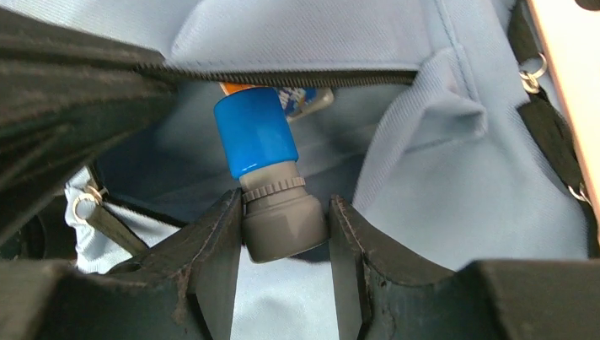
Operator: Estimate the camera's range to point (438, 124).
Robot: About 0.170 m.
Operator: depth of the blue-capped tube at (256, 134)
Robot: About 0.138 m.
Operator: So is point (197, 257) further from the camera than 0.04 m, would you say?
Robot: Yes.
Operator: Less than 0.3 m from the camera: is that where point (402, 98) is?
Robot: Yes.
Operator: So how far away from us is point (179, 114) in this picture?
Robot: About 0.212 m.
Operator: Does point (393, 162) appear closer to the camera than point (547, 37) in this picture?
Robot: Yes.
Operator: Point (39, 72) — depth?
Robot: About 0.076 m.
